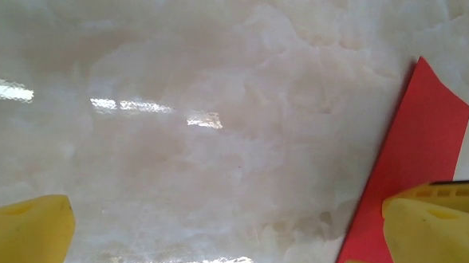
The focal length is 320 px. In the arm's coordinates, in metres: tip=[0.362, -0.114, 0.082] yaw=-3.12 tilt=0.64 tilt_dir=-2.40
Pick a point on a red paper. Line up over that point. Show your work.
Red paper: at (420, 149)
Going straight down, the gripper lands at: (160, 162)
Error right in the image ≈ 0.206 m
Error up in the image ≈ -0.012 m (as if seen from straight overhead; perspective puts the point's pixel above the landing spot)
Image right, in the arm's axes = (cos(yaw), sin(yaw)) = (cos(-3.12), sin(-3.12)) = (-1.000, -0.022)
Image up, in the arm's axes = (-sin(yaw), cos(yaw)) = (0.022, -1.000)
Move = error right × image right + error up × image up = 0.206 × (-1.000, -0.022) + (-0.012) × (0.022, -1.000) = (-0.206, 0.007) m
New position = tip + move = (0.362, -0.114) + (-0.206, 0.007) = (0.156, -0.107) m
Distance to move = √((-0.206)² + 0.007²) = 0.206 m
Lined up to begin with (within 0.02 m)? 0.206 ≥ 0.02, so no
